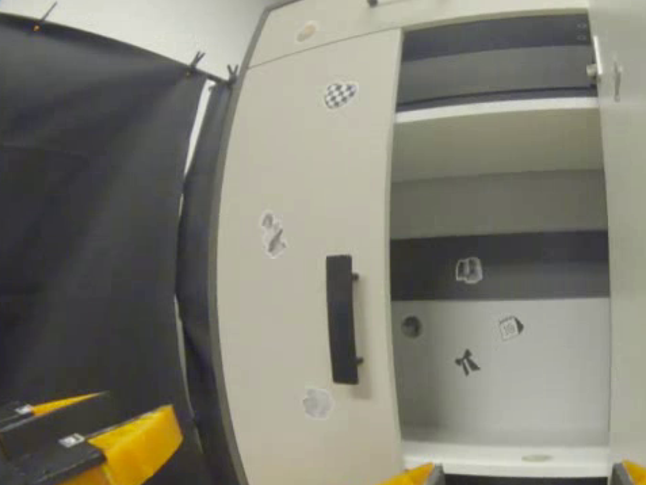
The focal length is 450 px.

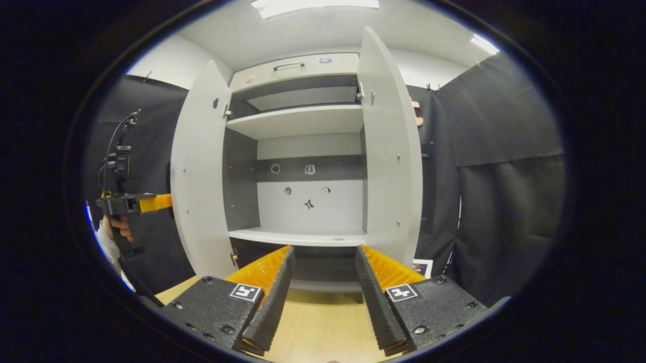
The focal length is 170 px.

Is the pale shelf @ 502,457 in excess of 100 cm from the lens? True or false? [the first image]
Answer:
False
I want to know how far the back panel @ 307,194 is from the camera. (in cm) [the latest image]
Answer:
75.9 cm
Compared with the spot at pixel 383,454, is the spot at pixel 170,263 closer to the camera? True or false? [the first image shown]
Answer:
False
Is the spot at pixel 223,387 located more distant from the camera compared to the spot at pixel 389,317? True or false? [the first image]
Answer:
True
